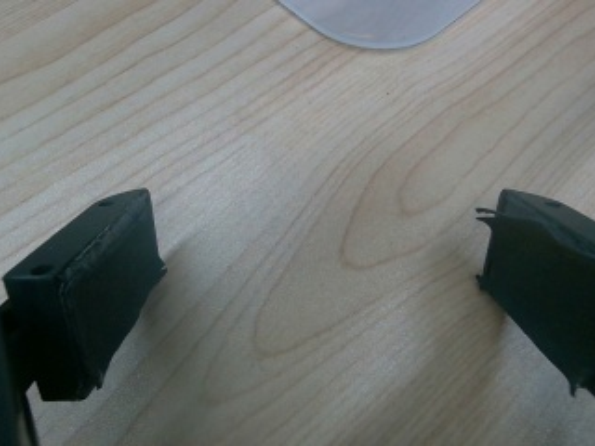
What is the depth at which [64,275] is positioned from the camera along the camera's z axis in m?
0.06

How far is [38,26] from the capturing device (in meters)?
0.13

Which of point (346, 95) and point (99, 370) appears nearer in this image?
point (99, 370)

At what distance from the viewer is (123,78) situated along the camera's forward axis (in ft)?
0.41

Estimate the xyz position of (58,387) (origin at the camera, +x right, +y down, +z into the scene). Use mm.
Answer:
(-38, 26, 64)

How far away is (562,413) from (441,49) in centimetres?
10.8

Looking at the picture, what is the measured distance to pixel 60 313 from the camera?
0.198ft

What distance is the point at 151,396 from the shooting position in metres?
0.09

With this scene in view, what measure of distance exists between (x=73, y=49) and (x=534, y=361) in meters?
0.16

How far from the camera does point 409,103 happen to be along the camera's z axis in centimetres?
12.2

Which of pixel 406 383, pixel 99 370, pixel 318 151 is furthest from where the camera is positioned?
pixel 318 151

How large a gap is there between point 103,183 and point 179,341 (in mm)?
49

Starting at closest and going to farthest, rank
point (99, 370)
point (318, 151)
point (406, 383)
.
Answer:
point (99, 370) → point (406, 383) → point (318, 151)

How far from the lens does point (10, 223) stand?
0.343ft

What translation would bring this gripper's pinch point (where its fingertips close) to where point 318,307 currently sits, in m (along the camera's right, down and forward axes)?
(-0.004, 0.018, -0.015)

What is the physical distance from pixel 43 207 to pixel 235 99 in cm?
6.1

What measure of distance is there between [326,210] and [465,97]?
0.191 feet

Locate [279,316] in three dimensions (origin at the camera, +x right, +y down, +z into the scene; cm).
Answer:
(-0.4, 2.2, 9.6)

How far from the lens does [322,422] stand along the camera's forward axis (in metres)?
0.09

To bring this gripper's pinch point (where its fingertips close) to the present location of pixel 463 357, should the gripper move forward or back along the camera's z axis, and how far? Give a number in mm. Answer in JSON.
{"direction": "back", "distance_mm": 19}

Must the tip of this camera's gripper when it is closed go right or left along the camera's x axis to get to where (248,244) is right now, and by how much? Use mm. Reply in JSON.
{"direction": "left", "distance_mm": 21}

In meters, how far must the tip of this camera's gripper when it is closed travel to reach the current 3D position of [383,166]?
0.02

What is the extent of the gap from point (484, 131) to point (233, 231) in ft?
0.26

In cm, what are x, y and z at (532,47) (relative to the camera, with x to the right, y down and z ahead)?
(7.7, -5.8, 13.2)

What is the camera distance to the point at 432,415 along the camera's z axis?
0.09 metres

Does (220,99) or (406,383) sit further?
(220,99)

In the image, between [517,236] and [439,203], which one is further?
[439,203]
